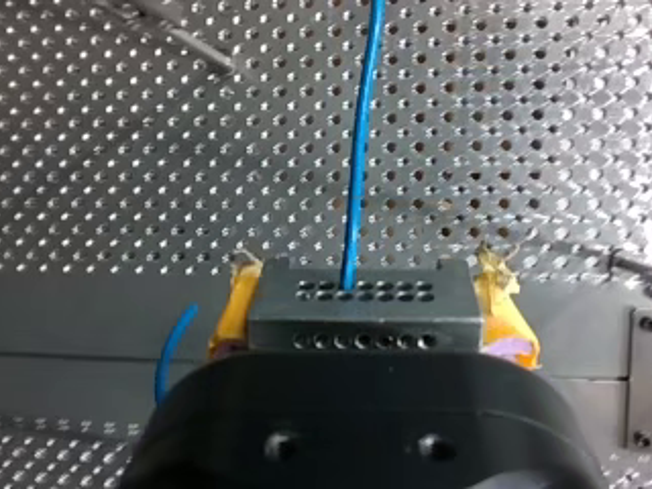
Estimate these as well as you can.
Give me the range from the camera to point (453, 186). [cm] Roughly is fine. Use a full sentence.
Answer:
From where the picture was taken, point (453, 186) is about 45 centimeters away.
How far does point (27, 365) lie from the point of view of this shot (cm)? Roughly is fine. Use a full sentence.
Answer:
In this image, the depth of point (27, 365) is roughly 54 centimeters.
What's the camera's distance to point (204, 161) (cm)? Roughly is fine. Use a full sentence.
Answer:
The image puts point (204, 161) at a depth of 49 centimeters.
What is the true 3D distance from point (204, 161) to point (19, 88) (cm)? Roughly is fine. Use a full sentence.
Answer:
The distance separating point (204, 161) and point (19, 88) is roughly 17 centimeters.
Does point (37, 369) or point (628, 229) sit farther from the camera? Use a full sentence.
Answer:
Between point (37, 369) and point (628, 229), the object deeper in the scene is point (37, 369).
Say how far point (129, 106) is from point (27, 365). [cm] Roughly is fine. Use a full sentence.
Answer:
Going straight from point (129, 106) to point (27, 365) covers 24 centimeters.
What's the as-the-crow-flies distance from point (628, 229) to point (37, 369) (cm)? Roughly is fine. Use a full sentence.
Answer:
The vector from point (628, 229) to point (37, 369) has a length of 48 centimeters.
